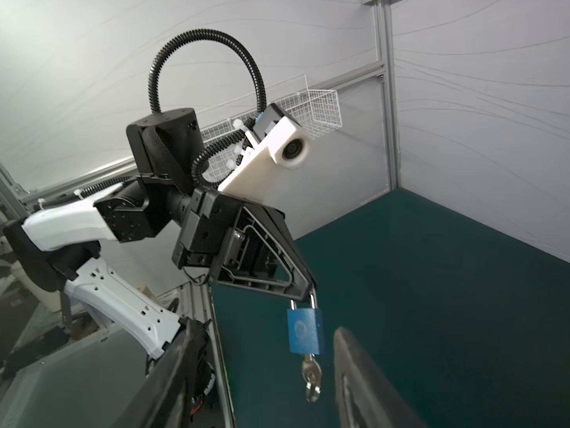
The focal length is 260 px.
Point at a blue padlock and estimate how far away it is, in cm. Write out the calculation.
Location: (304, 319)
Opposite edges: (288, 333), (322, 330)
Apparent size = √((322 - 288)² + (333 - 330)²) = 34 px
True size ≈ 2.2 cm
Depth = focal length · true size / apparent size = 260 · 2.2 / 34 = 16.8 cm
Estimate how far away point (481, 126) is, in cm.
61.3
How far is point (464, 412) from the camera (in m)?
0.393
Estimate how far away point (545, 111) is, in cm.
49.3
